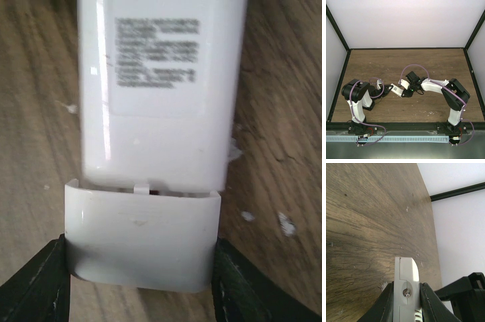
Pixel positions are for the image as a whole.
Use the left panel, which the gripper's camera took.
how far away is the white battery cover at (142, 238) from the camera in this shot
I'd say 0.087 meters.

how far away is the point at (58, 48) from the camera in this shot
I'd say 0.139 meters.

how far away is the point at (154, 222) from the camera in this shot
I'd say 0.087 meters.

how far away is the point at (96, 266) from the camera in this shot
I'd say 0.089 meters.

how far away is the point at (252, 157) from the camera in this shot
I'd say 0.121 meters.

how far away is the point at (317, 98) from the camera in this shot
I'd say 0.121 meters.

